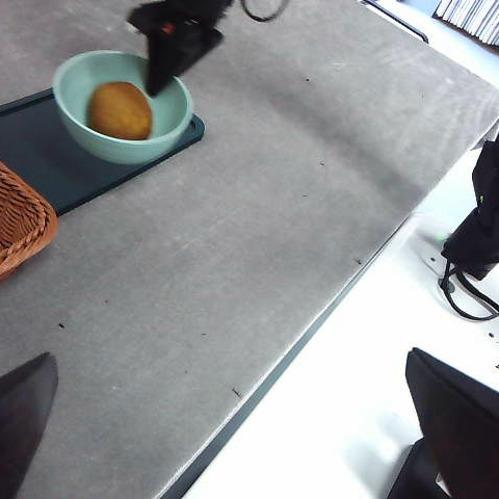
Scanning the gripper right-to-left across the camera view, does it line up with the fruit near <120, 111> before or after crossing where it is now?
after
Would turning the camera right swing it toward or away from the fruit near <120, 111>?
away from
